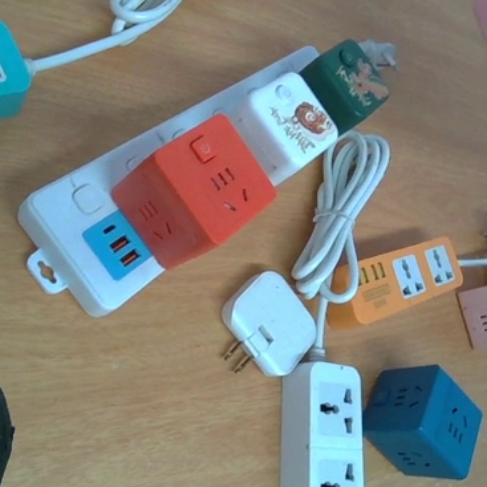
For a grab at the centre of this view, which way should the robot correct to get the dark green cube plug at pixel (344, 77), left or right?
Right.
Suppose another picture is butted against this photo's right edge. Is the dark green cube plug at pixel (344, 77) nearer that shared border than the opposite edge?
Yes.
